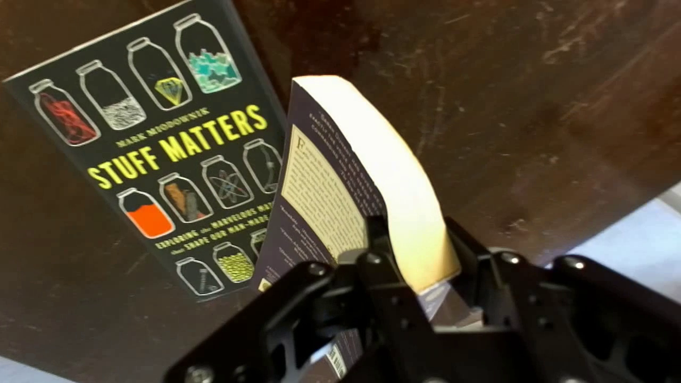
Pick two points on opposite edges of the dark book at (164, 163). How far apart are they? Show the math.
True size ~ 14.9 cm
Endpoints: (101, 194), (281, 109)
Apparent size = sqrt((281 - 101)**2 + (194 - 109)**2) = 199 px
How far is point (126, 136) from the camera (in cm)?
26.7
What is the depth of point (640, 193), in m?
0.397
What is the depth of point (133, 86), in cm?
24.9
